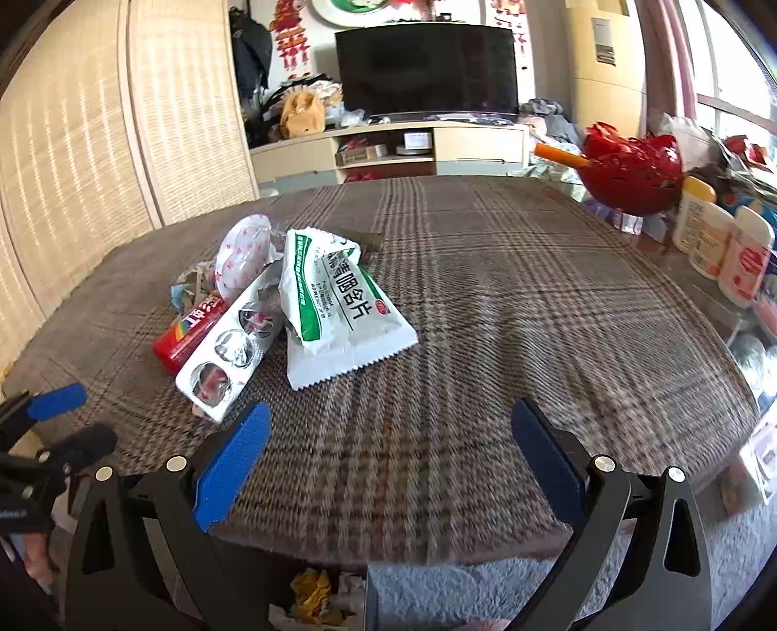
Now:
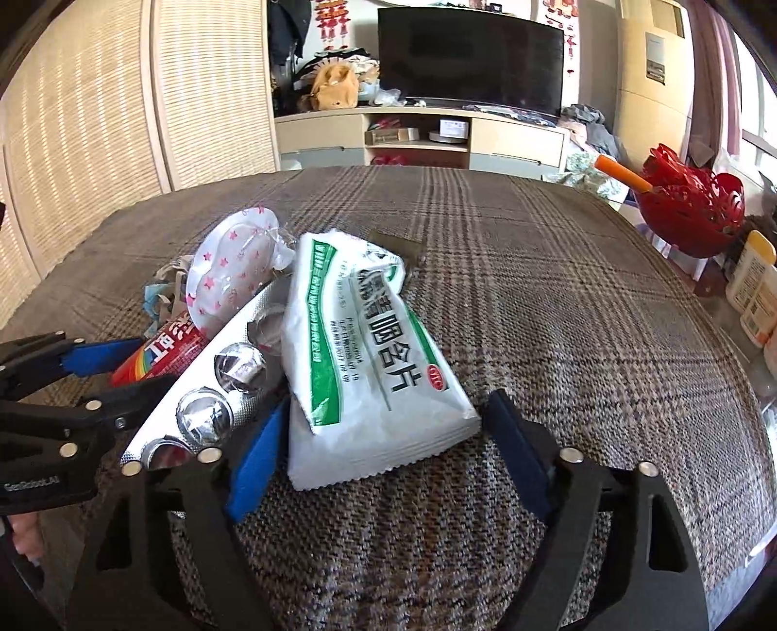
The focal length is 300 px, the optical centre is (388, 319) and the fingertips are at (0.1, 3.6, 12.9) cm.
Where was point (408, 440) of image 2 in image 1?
[366, 346]
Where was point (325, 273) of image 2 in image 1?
[305, 254]
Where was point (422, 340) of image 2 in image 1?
[371, 286]
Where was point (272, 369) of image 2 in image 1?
[277, 320]
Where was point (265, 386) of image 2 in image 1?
[274, 330]
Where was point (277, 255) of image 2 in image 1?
[270, 255]
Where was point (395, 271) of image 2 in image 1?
[352, 250]
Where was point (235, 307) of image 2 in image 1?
[247, 283]
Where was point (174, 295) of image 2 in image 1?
[196, 290]
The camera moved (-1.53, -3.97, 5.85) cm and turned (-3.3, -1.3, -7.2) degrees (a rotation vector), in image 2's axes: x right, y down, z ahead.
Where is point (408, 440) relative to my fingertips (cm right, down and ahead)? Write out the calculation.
Same point in image 1: (366, 346)
Lens distortion: small
Corrected for the turn = (366, 346) rotated by (3.3, 1.3, 7.2) degrees = (371, 326)
Shift in y = 326 − 440 = -114 px
Pixels from centre = 326 − 319 = 7 px
Depth = (focal length × move down − pixels from centre × move ahead) ÷ shift = (300 × (-3.97) − 7 × 5.85) ÷ (-114) = (-1191 − 40.95) ÷ (-114) = -1231.95 ÷ (-114) = 10.8 cm
Right of the camera ≈ 0.8 cm
Down from the camera ≈ 4.6 cm
From the fingertips = (right, down, depth) − fingertips = (0.8, 4.6, 10.8) − (0.1, 3.6, 12.9) = (0.7, 1.0, -2.1) cm
If I closed now, would that point be between the fingertips? yes
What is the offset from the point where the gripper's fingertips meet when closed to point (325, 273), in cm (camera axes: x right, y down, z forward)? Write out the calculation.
Same point in image 1: (305, 254)
Lens distortion: too large to triangulate
Depth by eye ≈ 12.2 cm
Right of the camera = (x − centre x) × depth ÷ focal length = (325 − 388) × 12.2 ÷ 300 = -2.6 cm
Down from the camera = (y − centre y) × depth ÷ focal length = (273 − 319) × 12.2 ÷ 300 = -1.9 cm
From the fingertips = (right, down, depth) − fingertips = (-2.6, -1.9, 12.2) − (0.1, 3.6, 12.9) = (-2.7, -5.5, -0.7) cm
If I closed now, would that point be between the fingertips? no
